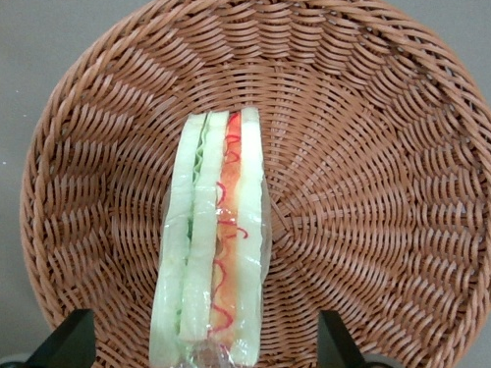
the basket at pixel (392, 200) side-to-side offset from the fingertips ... 12 cm right
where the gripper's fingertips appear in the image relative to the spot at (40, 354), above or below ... above
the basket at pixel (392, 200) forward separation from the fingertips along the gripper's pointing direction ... 10 cm
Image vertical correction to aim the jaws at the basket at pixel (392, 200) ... up
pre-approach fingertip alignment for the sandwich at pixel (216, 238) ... 0 cm right, then 3 cm up
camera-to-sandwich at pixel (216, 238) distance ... 18 cm
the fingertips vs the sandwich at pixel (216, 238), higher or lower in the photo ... lower
